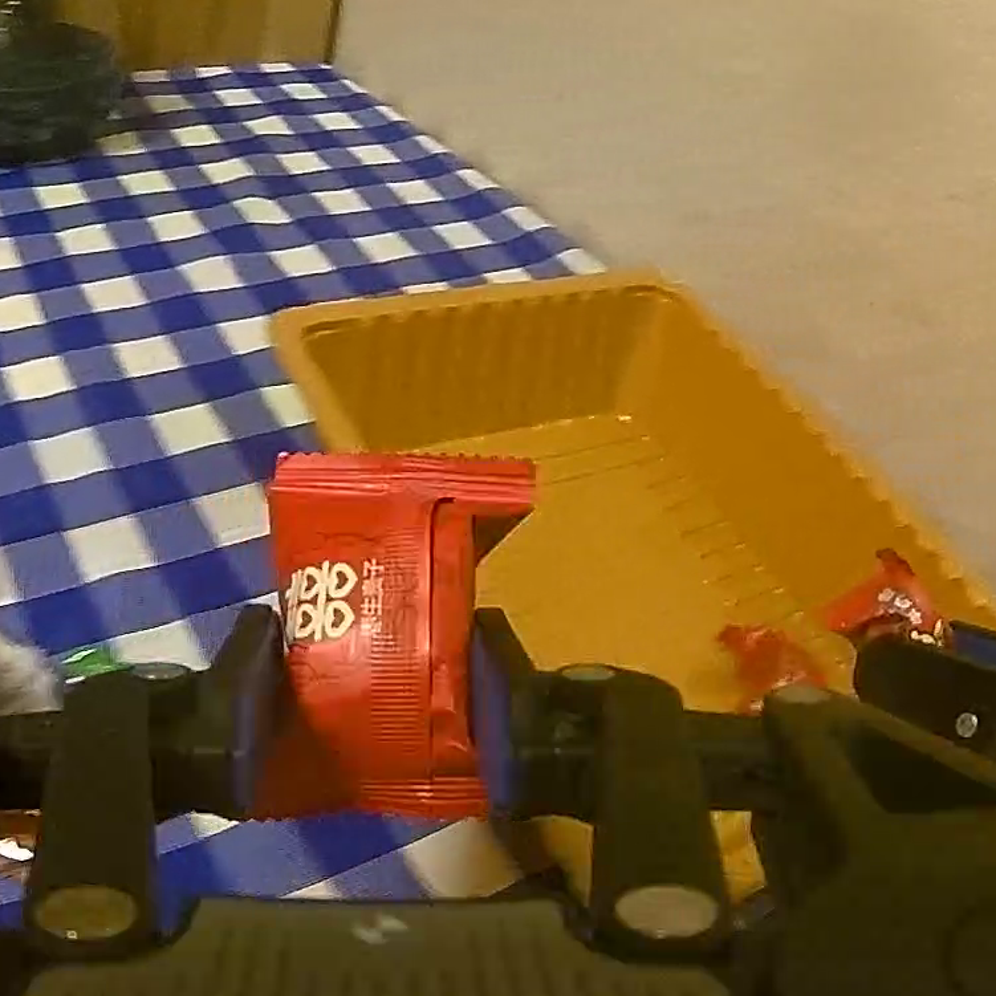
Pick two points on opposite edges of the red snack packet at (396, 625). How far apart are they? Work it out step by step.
Physical size ~ 5.7 cm
Endpoints: (389, 814), (403, 453)
Size in pixels = sqrt((403 - 389)**2 + (814 - 453)**2) = 361 px
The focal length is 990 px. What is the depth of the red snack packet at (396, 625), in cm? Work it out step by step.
Depth = focal length * physical size / size in pixels = 990 * 5.7 / 361 = 15.6 cm
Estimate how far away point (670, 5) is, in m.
0.51
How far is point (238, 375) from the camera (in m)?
0.46
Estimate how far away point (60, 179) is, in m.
0.58
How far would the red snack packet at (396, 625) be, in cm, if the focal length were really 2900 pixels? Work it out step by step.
Depth = focal length * physical size / size in pixels = 2900 * 5.7 / 361 = 45.8 cm
